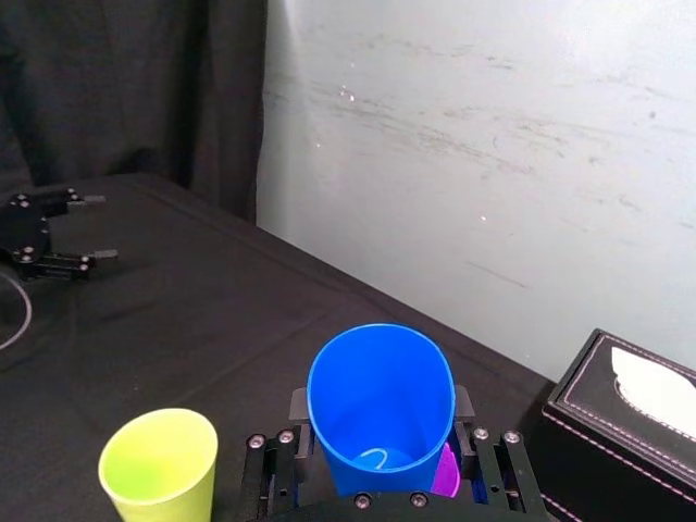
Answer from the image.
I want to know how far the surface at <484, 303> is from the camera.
~30.4 inches.
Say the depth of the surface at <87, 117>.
~29.9 inches.
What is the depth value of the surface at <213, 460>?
~9.7 inches.
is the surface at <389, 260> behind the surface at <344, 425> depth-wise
Yes.
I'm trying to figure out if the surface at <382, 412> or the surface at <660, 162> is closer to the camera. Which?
The surface at <382, 412>.
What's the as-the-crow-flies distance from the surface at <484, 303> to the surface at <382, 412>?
~24.2 inches.
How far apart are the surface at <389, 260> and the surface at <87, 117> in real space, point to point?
~24.5 inches.
